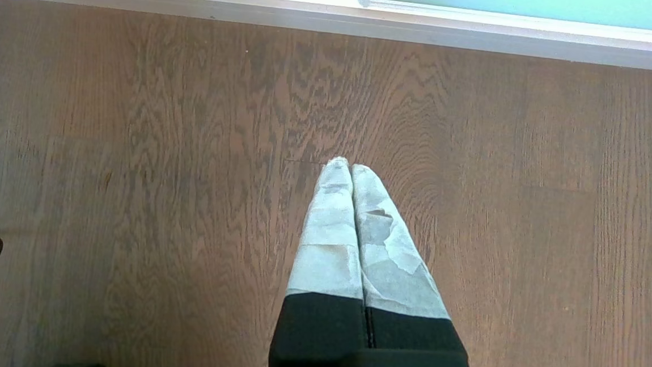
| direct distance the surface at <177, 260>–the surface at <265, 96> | 30.7 cm. |
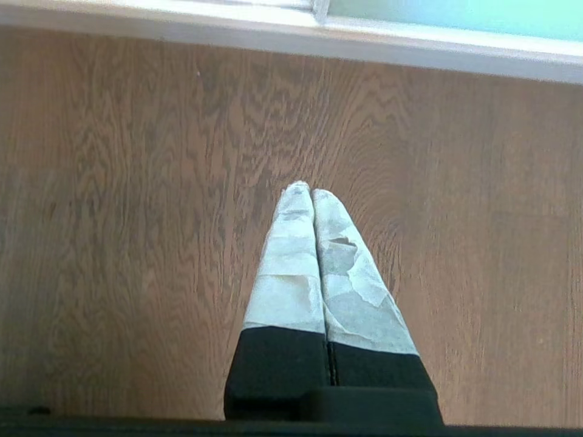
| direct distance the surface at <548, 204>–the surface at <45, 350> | 82.5 cm. |
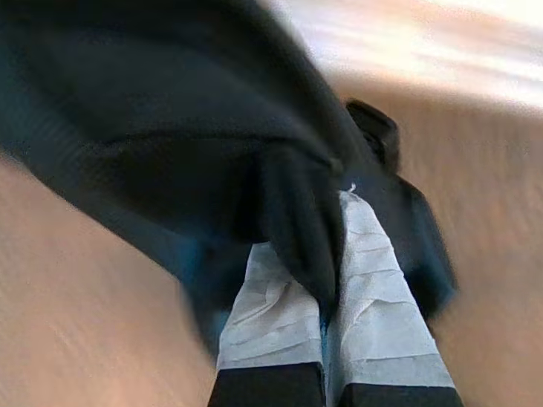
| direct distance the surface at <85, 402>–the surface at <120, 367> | 7.1 cm. |
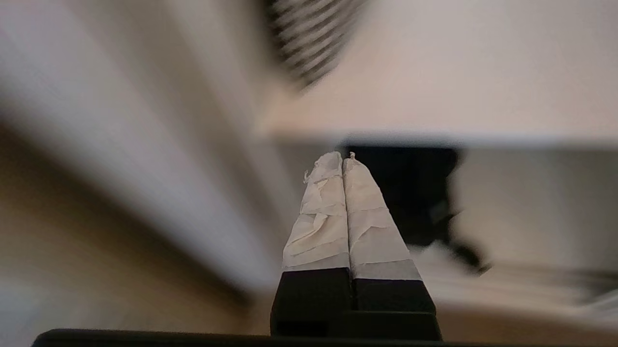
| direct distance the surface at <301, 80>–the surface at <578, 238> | 78.5 cm. |
